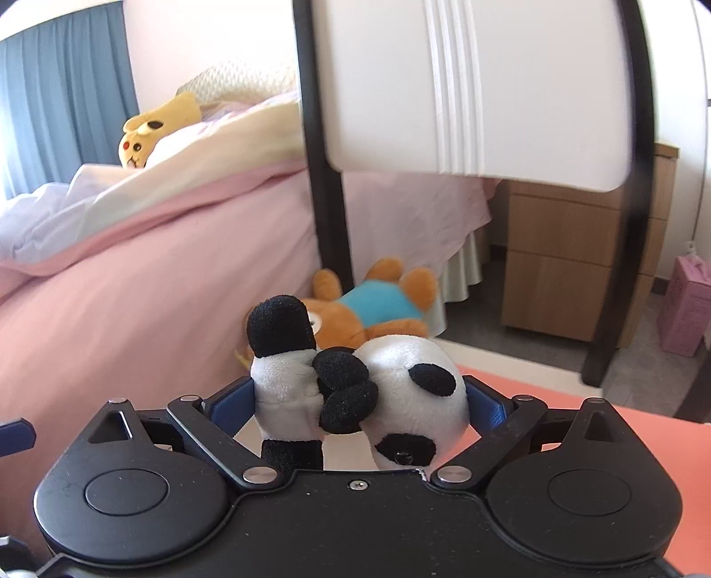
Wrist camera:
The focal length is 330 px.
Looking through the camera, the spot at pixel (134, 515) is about 0.038m away.
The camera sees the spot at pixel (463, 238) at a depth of 0.753m.
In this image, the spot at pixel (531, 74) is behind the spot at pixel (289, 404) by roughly 0.080m.
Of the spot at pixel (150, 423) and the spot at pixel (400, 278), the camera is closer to the spot at pixel (150, 423).
